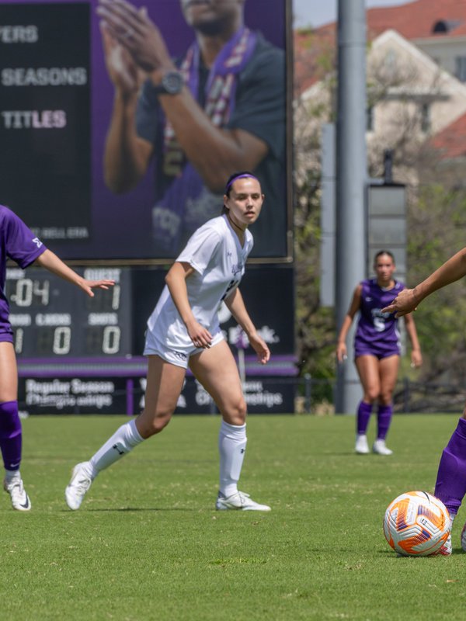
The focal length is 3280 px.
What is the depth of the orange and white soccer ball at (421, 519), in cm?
1489.8
